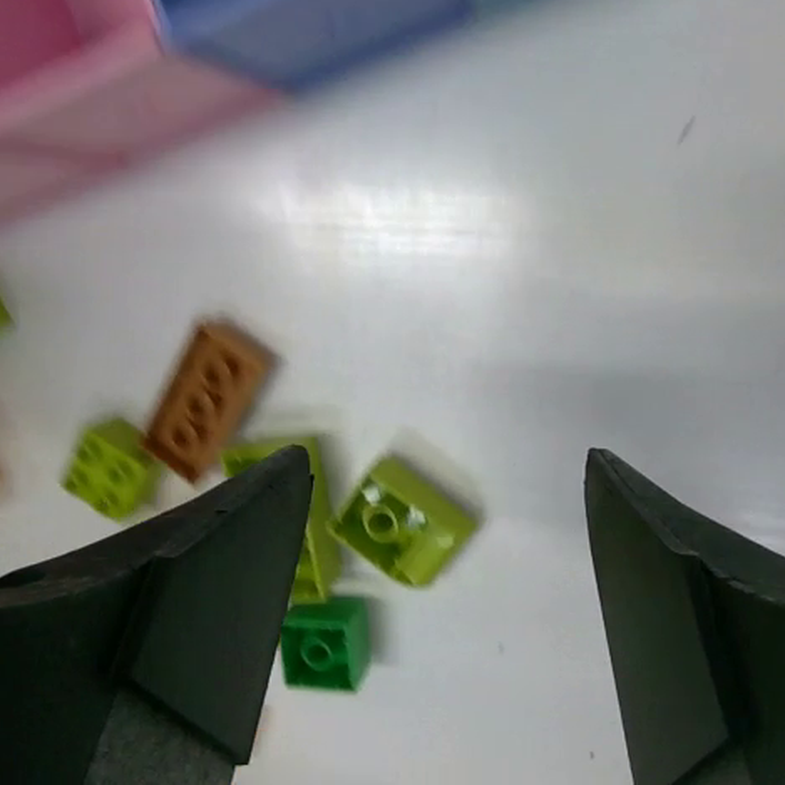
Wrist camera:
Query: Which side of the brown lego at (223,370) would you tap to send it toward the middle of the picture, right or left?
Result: left
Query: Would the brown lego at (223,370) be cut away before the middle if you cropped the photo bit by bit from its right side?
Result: no
